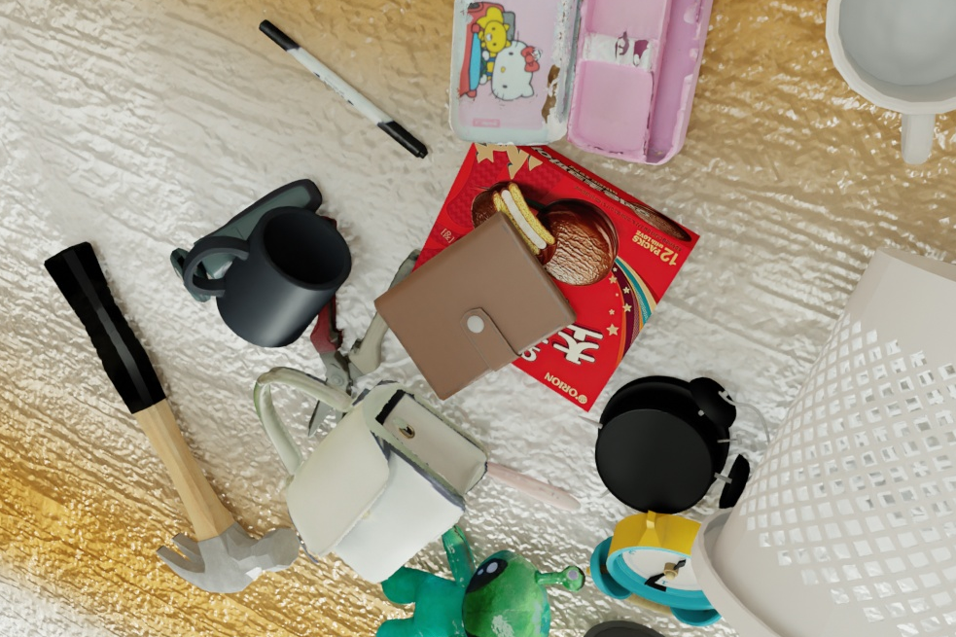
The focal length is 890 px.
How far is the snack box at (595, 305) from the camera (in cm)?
59.3
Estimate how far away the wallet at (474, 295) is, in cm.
59.4
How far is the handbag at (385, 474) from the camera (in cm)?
66.3
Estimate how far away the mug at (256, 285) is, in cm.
62.5
